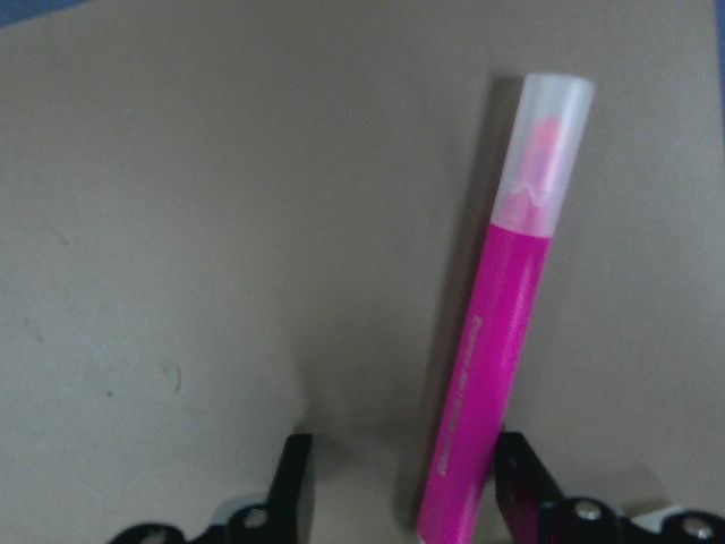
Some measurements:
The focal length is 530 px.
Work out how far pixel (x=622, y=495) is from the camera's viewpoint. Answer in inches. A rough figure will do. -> 6
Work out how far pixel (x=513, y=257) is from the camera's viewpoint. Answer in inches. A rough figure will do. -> 5
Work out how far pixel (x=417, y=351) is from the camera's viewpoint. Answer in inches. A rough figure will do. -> 6
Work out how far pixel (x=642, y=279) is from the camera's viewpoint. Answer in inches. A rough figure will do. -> 6
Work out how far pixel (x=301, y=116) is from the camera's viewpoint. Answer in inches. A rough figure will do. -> 5
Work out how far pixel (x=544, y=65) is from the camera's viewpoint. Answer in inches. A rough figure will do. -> 5
